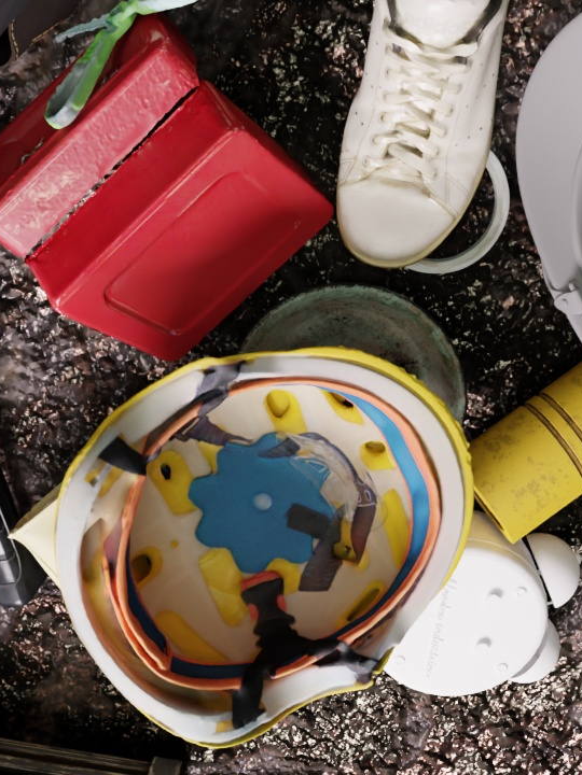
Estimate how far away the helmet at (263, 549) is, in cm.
60.2
